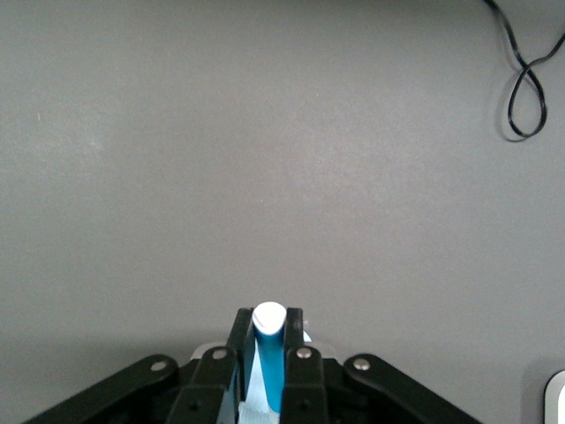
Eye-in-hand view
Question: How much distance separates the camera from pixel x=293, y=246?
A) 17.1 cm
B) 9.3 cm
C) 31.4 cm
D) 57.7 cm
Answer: C

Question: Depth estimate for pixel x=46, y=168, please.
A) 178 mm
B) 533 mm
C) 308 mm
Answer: C

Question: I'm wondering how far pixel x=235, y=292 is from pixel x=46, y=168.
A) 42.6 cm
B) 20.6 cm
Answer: B

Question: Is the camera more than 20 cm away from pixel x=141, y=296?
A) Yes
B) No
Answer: A

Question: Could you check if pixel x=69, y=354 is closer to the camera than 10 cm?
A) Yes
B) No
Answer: B

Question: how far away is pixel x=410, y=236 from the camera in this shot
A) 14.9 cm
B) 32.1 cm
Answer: B

